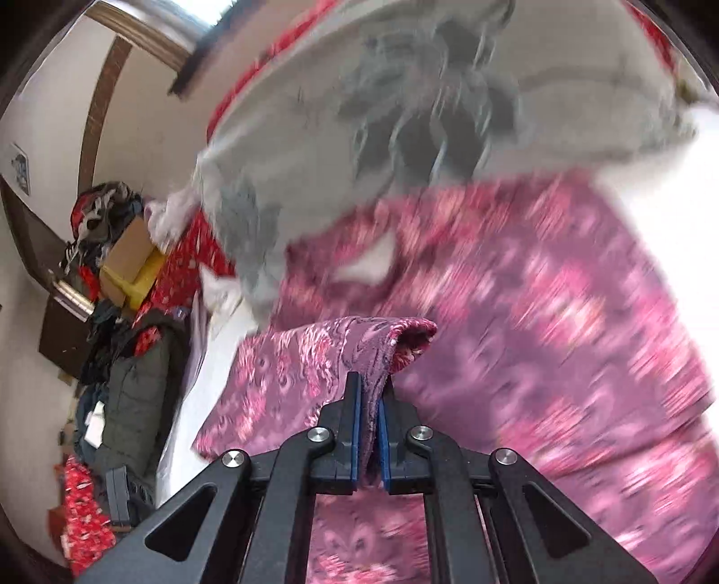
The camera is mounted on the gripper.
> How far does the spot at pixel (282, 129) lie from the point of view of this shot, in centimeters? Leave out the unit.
23.3
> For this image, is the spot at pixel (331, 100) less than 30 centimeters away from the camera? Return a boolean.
True
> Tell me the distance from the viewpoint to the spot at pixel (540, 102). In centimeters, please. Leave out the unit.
13.9
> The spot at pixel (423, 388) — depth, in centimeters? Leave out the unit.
16.9
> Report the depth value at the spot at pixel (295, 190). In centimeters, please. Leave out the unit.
26.2
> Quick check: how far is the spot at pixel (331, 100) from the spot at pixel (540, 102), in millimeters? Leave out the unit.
182
